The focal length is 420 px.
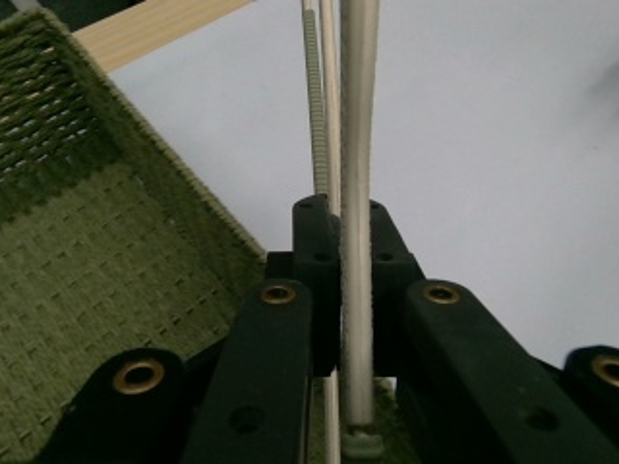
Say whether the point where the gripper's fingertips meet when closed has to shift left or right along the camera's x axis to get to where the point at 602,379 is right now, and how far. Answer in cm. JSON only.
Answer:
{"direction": "right", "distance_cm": 3.7}

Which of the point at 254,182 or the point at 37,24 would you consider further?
the point at 254,182

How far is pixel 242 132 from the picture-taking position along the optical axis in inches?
15.27

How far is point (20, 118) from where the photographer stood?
31.5 cm

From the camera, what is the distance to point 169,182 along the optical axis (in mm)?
265

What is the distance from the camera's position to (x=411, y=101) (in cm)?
42.0

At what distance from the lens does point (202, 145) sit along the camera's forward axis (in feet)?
1.241

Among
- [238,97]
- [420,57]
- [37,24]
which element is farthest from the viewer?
[420,57]

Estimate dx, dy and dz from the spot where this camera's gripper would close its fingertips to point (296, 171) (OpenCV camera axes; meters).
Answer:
(-0.016, -0.049, 0.265)

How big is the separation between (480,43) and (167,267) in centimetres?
41.3

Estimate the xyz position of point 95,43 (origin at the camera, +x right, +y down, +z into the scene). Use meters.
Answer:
(-0.233, -0.205, 0.454)

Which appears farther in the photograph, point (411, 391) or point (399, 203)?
point (399, 203)

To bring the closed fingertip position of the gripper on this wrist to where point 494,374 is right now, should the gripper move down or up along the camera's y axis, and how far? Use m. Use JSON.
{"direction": "down", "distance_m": 0.024}

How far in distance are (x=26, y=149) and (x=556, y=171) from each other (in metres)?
0.463

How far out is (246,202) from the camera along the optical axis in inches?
13.97

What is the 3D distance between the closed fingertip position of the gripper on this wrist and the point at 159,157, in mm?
172

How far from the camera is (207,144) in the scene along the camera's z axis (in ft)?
1.247

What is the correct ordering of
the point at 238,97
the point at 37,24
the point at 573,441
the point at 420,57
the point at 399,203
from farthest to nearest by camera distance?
the point at 420,57 > the point at 238,97 > the point at 399,203 > the point at 37,24 > the point at 573,441

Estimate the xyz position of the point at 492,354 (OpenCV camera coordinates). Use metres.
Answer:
(0.027, 0.018, 0.062)

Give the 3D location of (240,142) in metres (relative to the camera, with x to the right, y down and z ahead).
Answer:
(-0.063, -0.082, 0.383)

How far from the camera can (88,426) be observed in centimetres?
5.3

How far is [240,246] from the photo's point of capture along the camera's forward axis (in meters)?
0.215

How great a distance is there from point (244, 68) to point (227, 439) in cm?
42.6

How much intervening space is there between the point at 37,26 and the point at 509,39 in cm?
46.3

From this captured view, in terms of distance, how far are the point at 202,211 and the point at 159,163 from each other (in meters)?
0.047

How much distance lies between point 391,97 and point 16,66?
12.39 inches
